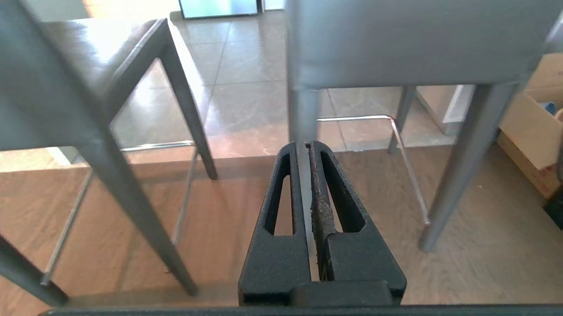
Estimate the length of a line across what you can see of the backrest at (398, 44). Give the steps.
True span ≈ 37.4 cm
Edge pixels: (287, 44), (544, 44)
Apparent span = 544 - 287 = 257 px
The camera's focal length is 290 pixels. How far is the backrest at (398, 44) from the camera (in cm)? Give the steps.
Distance = focal length × true span / apparent span = 290 × 37.4 / 257 = 42.2 cm
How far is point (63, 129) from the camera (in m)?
0.36
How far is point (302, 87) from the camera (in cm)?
45.7
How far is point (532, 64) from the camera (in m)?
0.43
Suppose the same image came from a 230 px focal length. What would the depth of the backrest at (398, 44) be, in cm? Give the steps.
Distance = focal length × true span / apparent span = 230 × 37.4 / 257 = 33.5 cm
